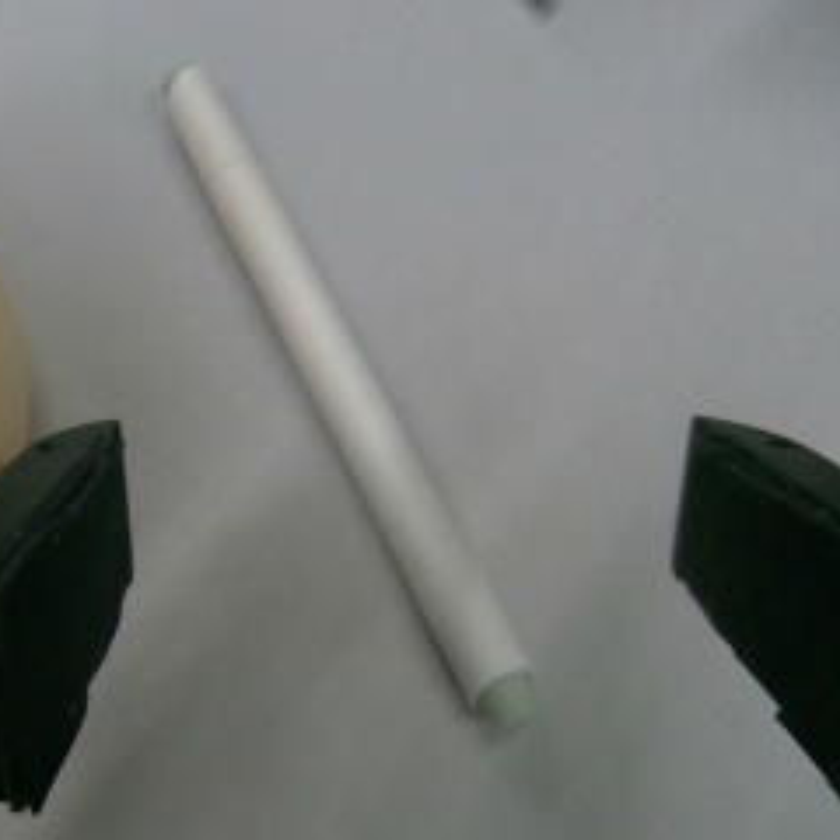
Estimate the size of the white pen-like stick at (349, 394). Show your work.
Real size ≈ 14.5 cm
Edge pixels: (183, 70), (519, 723)
Apparent size = √((519 - 183)² + (723 - 70)²) = 734 px
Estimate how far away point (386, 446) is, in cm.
13.9
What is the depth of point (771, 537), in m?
0.080
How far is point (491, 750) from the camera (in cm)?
13.3
